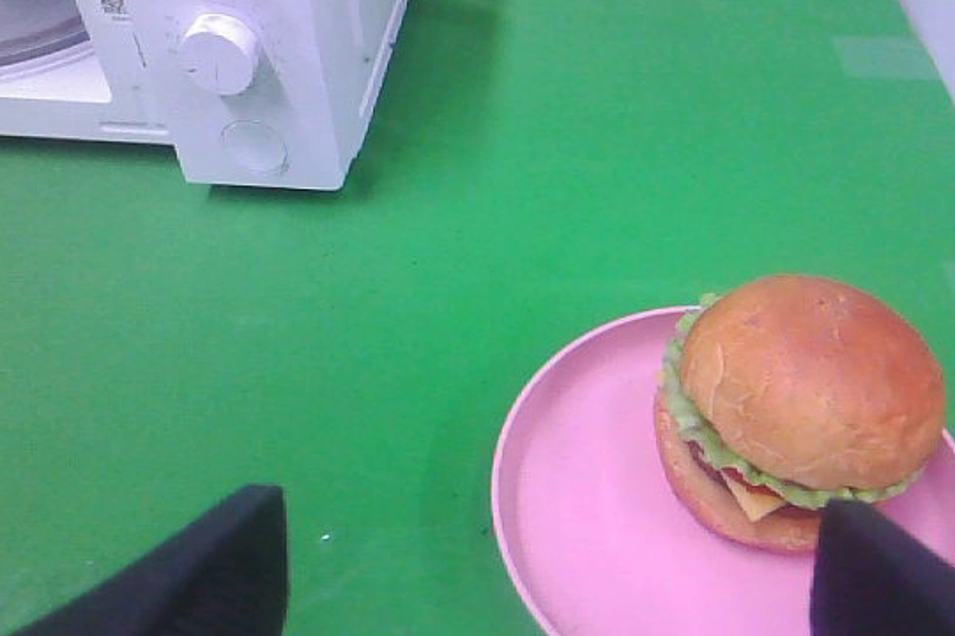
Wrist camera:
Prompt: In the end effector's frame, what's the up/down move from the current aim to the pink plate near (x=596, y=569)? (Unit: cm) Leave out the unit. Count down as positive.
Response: +15.7

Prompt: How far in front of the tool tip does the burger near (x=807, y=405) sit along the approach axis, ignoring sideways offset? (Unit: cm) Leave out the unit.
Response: 19.2

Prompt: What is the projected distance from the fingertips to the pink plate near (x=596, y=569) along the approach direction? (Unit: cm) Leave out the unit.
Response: 20.9

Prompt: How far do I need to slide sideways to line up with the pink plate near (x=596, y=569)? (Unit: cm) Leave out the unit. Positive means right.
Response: +1.9

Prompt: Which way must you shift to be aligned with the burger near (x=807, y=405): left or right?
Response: right

